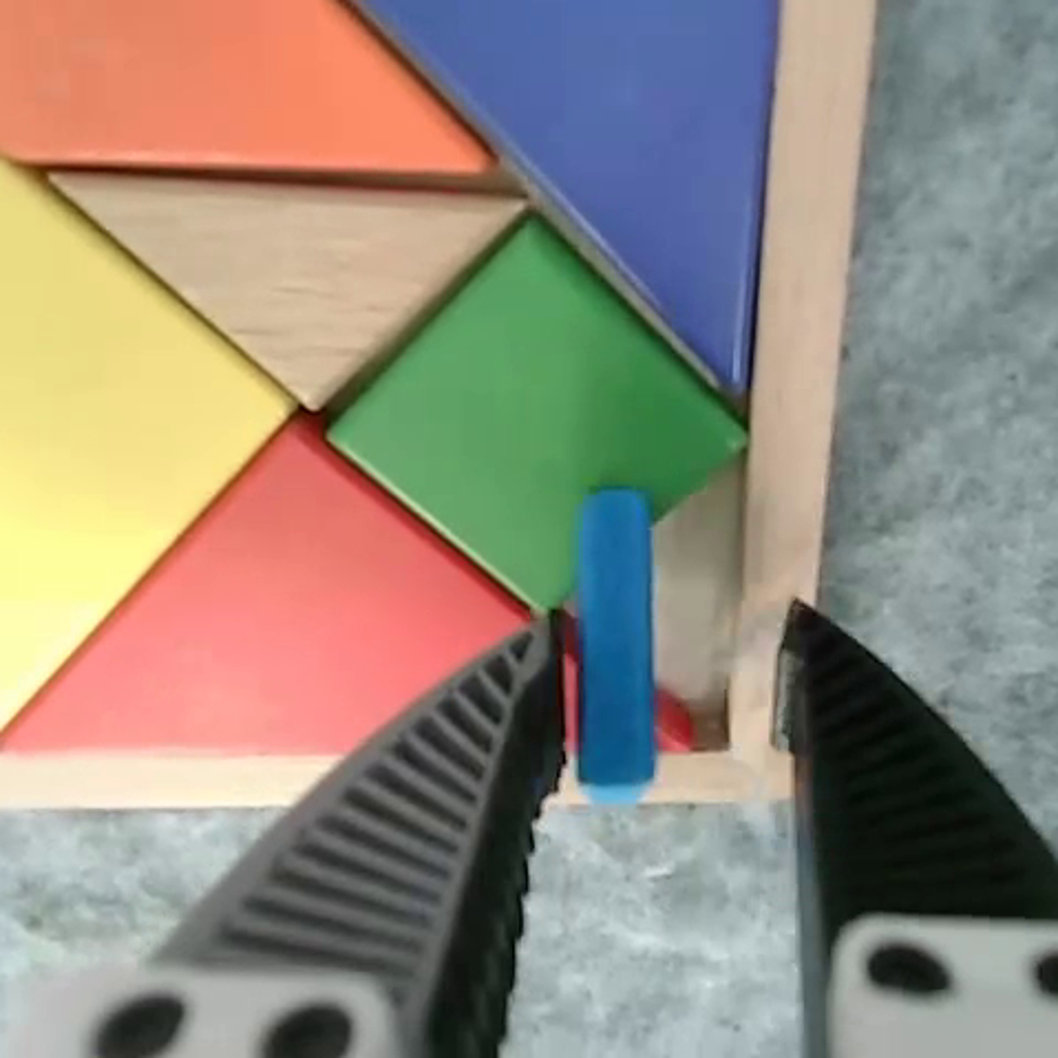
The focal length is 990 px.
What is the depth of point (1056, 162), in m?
0.113
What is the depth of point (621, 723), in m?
0.113
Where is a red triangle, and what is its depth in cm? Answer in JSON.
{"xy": [274, 608], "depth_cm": 12.5}
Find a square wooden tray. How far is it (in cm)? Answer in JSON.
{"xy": [818, 332], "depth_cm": 11.4}
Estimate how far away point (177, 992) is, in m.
0.071
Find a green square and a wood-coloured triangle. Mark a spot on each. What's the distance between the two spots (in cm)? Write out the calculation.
Green square: pixel (529, 409), depth ≈ 11.5 cm
Wood-coloured triangle: pixel (297, 266), depth ≈ 10.9 cm
Offset in the image plane ≈ 2.8 cm
Depth offset = 11.5 − 10.9 = 0.6 cm
Distance = √(offset in the image plane² + depth offset²) = √(2.8² + 0.6²) = 2.9 cm
